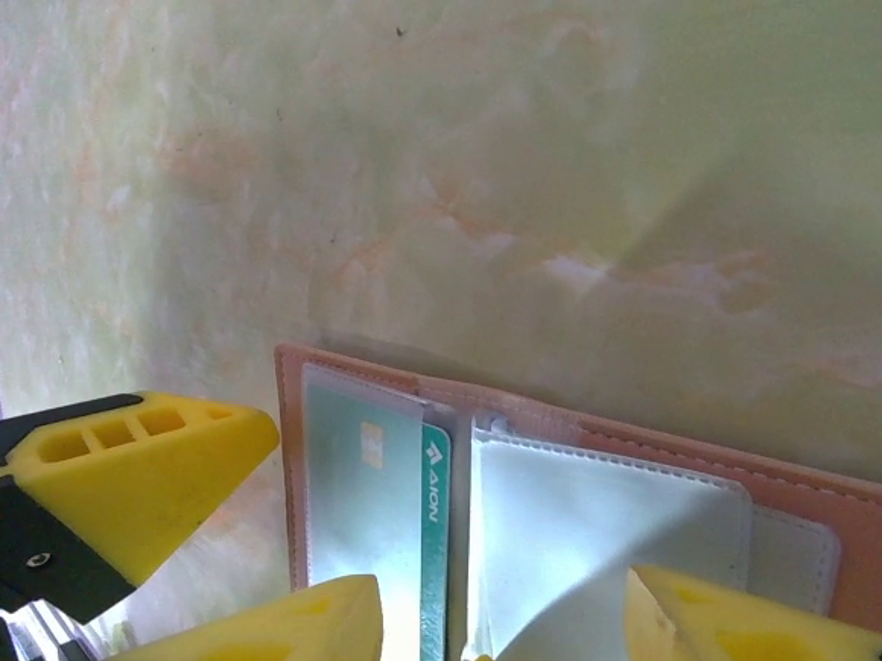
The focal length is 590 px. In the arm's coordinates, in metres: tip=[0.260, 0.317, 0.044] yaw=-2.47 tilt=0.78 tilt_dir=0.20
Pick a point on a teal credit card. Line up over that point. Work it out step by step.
Teal credit card: at (437, 449)
Where the gripper would land: (585, 548)
Error right in the picture ≈ -0.036 m
Error up in the picture ≈ 0.014 m
Picture right, in the arm's axes = (cos(yaw), sin(yaw)) = (cos(-2.47), sin(-2.47)) = (-0.783, -0.622)
Picture up, in the arm's axes = (-sin(yaw), cos(yaw)) = (0.622, -0.783)
Move = error right × picture right + error up × picture up = -0.036 × (-0.783, -0.622) + 0.014 × (0.622, -0.783) = (0.037, 0.011) m
Target = tip + move = (0.260, 0.317) + (0.037, 0.011) = (0.297, 0.328) m
Length of the move = √(0.037² + 0.011²) = 0.039 m
Lined up to begin with (within 0.02 m)? 0.039 ≥ 0.02, so no
